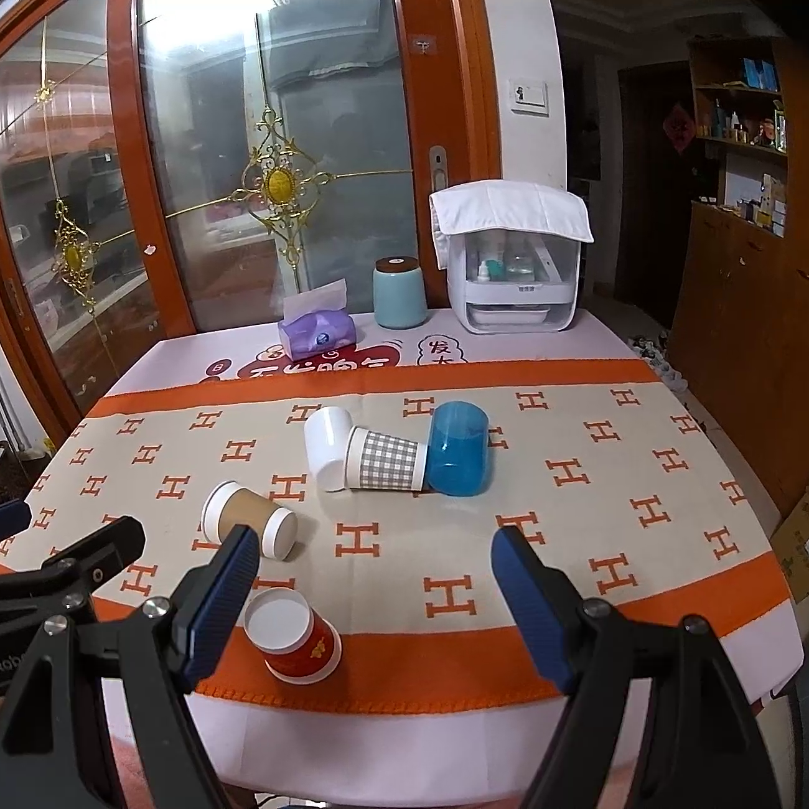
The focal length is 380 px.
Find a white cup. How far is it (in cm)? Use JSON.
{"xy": [327, 428], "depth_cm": 44.5}
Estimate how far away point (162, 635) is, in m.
0.073
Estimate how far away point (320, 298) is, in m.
0.674
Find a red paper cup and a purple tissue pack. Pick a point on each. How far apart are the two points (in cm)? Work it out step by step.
Red paper cup: pixel (303, 647), depth ≈ 24.2 cm
Purple tissue pack: pixel (327, 330), depth ≈ 70.0 cm
Offset across the image ≈ 34.7 cm
Depth offset = 70.0 - 24.2 = 45.8 cm
Distance = √(offset across the image² + depth offset²) = √(34.7² + 45.8²) = 57.5 cm
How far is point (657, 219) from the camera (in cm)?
201.4
